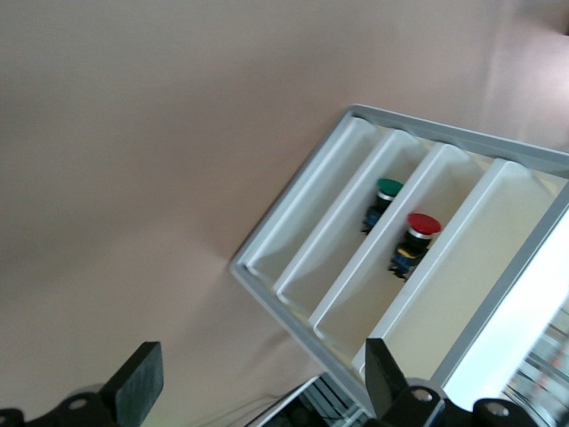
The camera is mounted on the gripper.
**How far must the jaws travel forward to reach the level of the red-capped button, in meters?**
0.230 meters.

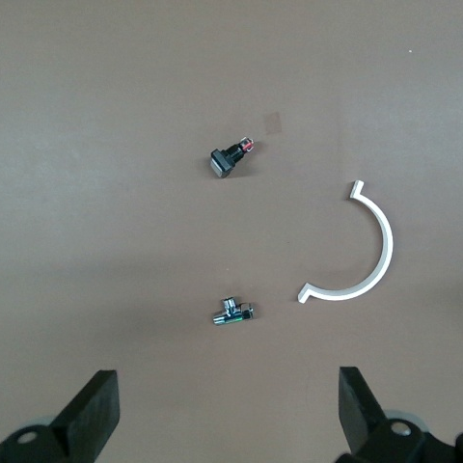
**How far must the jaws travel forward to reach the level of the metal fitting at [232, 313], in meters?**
0.385 meters.

